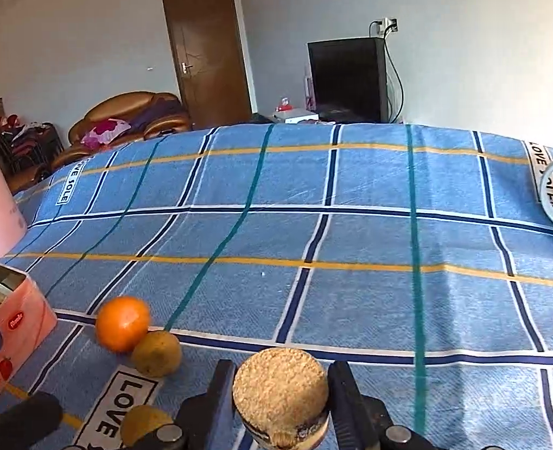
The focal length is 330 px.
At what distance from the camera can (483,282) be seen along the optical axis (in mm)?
197

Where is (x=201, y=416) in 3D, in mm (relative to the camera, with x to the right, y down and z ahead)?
(-21, 51, 79)

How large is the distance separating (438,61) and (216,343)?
4.778 feet

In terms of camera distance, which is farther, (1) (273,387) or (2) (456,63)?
(2) (456,63)

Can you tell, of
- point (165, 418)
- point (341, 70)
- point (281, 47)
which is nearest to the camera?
point (165, 418)

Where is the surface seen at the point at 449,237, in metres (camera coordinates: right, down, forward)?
(0.141, 0.006, 0.248)

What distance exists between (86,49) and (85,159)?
4.079 meters

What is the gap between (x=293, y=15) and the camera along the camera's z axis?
94.84 inches

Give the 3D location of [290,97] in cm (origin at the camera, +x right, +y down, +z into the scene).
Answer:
(12.7, -125.6, 309.2)

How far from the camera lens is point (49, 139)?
128.73 inches

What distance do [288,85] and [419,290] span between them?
3.161 m

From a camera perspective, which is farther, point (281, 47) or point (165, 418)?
point (281, 47)

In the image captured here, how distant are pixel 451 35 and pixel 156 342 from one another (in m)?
1.441

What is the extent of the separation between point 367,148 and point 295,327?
21.3 cm

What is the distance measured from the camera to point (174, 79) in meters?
3.876

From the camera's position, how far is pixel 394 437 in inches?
2.66

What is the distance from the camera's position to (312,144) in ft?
1.146

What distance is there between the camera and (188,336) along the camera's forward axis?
7.67 inches

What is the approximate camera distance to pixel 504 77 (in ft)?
2.924

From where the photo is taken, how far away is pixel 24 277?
0.703 ft

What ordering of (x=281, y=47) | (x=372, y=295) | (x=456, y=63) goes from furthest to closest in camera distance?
(x=281, y=47), (x=456, y=63), (x=372, y=295)

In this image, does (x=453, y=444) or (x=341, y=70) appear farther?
(x=341, y=70)

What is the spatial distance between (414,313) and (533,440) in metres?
0.104
